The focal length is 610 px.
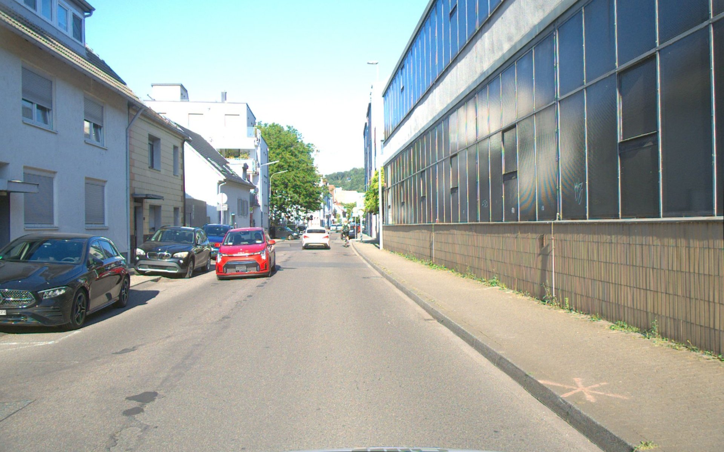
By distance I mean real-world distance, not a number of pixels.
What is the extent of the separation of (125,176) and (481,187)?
15.2 meters

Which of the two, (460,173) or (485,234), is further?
(460,173)

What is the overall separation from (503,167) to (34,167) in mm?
12746

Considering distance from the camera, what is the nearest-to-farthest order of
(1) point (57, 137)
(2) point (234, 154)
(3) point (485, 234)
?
(3) point (485, 234) < (1) point (57, 137) < (2) point (234, 154)

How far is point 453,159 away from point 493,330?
1040 cm

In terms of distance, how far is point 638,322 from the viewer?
7467 millimetres

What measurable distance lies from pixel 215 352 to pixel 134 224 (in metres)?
19.2

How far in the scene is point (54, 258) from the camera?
9.82 metres

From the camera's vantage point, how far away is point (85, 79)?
799 inches

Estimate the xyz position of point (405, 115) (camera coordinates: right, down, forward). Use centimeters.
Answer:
(170, -456, 2721)

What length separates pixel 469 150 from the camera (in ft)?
53.0

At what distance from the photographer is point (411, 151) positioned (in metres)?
25.4

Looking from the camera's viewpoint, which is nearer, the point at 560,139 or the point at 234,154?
the point at 560,139

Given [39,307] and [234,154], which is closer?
[39,307]

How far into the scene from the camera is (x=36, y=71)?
17261 mm

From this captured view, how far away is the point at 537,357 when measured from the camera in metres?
6.47

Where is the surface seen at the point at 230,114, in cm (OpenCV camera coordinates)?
(-1329, -1001, 5904)

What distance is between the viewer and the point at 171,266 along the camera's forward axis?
1888 centimetres

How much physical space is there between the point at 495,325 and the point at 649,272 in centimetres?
213

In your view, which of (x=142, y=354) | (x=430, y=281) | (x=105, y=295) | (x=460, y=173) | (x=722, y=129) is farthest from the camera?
(x=460, y=173)

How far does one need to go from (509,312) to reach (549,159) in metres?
2.78

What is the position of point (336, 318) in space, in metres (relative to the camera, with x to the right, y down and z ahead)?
(-0.53, 1.52, 10.14)

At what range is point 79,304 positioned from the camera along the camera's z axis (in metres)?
9.78
